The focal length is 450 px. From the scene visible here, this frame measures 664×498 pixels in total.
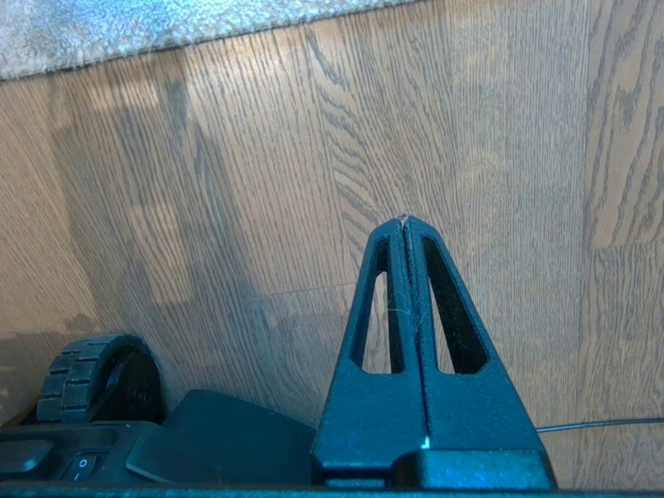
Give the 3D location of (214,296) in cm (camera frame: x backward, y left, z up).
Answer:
(-53.4, 13.7, -5.6)

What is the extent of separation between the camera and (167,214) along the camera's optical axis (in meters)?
0.497

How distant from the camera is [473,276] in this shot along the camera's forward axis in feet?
1.593

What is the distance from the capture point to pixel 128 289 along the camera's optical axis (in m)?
0.542

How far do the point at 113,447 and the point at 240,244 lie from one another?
0.225 metres

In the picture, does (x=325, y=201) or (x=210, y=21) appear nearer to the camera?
(x=210, y=21)

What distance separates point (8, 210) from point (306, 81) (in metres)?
0.358

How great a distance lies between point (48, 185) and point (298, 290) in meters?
0.287

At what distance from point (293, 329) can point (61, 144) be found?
0.313 metres

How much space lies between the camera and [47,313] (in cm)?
56.7

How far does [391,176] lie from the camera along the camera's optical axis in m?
0.452

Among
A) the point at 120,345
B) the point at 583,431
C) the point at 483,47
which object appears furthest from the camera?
the point at 583,431

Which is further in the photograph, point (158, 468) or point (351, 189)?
point (351, 189)

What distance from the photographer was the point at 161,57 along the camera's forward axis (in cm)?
43.1

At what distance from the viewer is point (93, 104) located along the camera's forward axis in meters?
0.455

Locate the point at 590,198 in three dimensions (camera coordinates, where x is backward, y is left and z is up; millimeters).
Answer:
(-436, -266, 52)

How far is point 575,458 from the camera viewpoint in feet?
1.895

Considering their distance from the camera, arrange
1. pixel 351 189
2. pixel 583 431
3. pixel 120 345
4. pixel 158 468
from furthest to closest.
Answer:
pixel 583 431, pixel 120 345, pixel 351 189, pixel 158 468

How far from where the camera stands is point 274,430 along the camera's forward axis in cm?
51.5

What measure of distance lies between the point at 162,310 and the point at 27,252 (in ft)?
0.525

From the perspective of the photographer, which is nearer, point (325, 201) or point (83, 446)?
point (83, 446)

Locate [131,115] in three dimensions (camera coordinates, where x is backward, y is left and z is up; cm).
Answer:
(-45.6, 19.6, 13.2)

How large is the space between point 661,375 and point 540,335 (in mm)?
169
